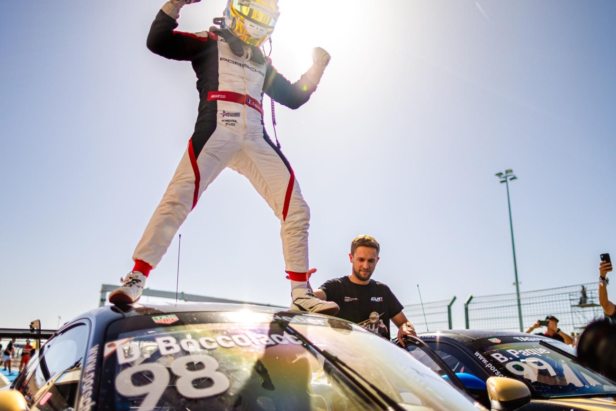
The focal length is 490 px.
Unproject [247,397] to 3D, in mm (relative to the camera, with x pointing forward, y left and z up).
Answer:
(1853, 228, -716)

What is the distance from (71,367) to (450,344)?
280 cm

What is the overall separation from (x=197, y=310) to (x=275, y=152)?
1877 millimetres

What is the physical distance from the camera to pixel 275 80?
4.01m

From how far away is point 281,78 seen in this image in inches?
159

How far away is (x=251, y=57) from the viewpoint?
12.3ft

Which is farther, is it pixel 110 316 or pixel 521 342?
pixel 521 342

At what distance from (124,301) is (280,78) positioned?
233cm

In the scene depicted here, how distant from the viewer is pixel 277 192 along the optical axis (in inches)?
137

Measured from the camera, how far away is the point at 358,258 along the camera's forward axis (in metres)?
4.66

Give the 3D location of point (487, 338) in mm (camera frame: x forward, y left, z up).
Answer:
(3700, -1333, -989)

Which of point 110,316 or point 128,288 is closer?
point 110,316

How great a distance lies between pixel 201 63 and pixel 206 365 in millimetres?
2619

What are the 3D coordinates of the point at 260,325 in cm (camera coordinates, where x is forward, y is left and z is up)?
(186, 18, -45)

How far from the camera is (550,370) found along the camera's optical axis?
3.40 meters

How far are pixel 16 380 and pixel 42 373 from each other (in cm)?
46

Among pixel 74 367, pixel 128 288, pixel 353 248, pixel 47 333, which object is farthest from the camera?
pixel 353 248

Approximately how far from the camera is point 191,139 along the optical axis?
10.9 ft

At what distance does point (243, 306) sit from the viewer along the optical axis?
210cm

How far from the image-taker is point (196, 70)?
3.69m

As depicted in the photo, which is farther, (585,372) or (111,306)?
(585,372)

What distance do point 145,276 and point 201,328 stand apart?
47.7 inches

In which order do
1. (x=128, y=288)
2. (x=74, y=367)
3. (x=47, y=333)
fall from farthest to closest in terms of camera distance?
(x=47, y=333) → (x=128, y=288) → (x=74, y=367)
